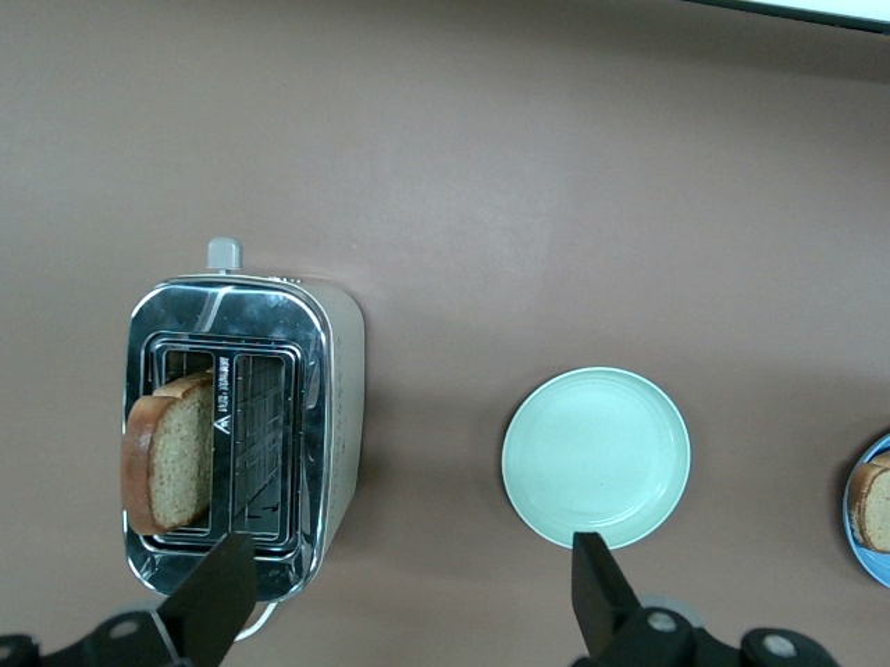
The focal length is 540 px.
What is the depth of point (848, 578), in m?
0.600
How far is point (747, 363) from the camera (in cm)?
57.7
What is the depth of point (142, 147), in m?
0.552
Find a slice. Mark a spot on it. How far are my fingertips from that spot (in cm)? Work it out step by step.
Where the fingertips would meet: at (415, 542), depth ≈ 16.4 cm
Slice: at (168, 434), depth ≈ 36.8 cm
Ahead = object depth - fingertip depth = 36.8 - 16.4 = 20.4 cm
Right of the fingertips ≈ -18.2 cm
Down from the fingertips ≈ 0.3 cm
Straight-line distance = sqrt(ahead^2 + right^2 + down^2) = sqrt(20.4^2 + (-18.2)^2 + 0.3^2) = 27.3 cm
